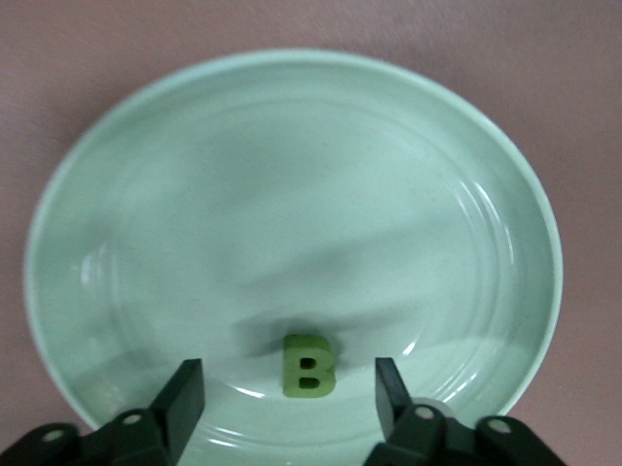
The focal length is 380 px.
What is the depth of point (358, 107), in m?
0.127
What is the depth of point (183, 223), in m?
0.146
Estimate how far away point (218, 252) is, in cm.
15.2
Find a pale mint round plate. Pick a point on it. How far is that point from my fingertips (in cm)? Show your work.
Where the fingertips would meet: pixel (288, 371), depth: about 16.4 cm
Pale mint round plate: pixel (292, 154), depth: about 13.7 cm
Forward = object depth - fingertip depth = 13.7 - 16.4 = -2.7 cm
Right of the fingertips: about 0.3 cm
Down from the fingertips: about -8.9 cm
Total distance = sqrt(forward^2 + right^2 + down^2) = sqrt((-2.7)^2 + 0.3^2 + (-8.9)^2) = 9.3 cm
